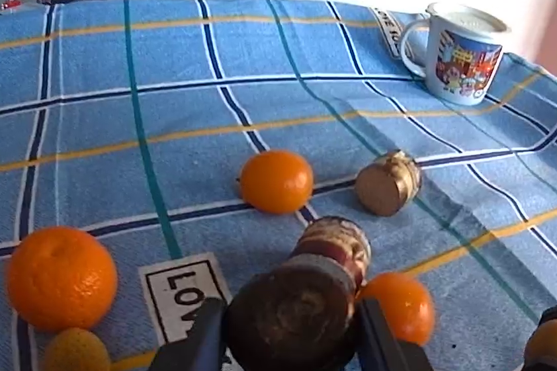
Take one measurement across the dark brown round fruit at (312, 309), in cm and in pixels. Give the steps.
True size ≈ 3.4 cm
Opposite edges: (274, 268), (353, 354)
Size in the image = √((353 − 274)² + (354 − 268)²) = 117 px
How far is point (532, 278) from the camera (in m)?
0.205
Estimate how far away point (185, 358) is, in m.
0.088
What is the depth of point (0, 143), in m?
0.237
